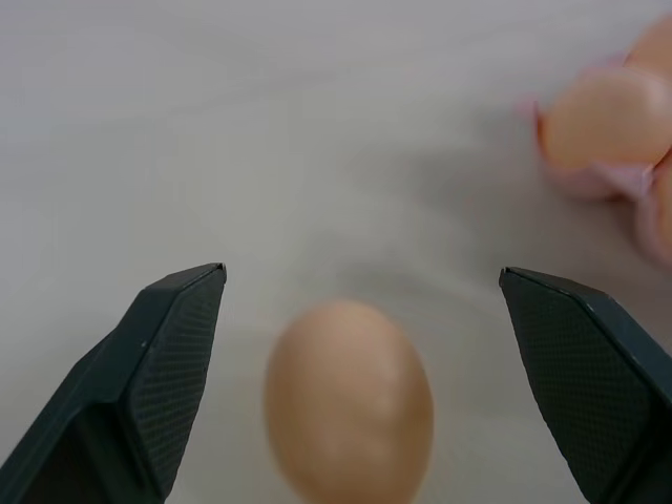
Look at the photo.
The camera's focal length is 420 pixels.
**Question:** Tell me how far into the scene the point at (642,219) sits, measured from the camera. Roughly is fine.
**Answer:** About 143 millimetres

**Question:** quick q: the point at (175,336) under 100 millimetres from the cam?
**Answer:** Yes

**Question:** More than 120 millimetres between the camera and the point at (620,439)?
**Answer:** No

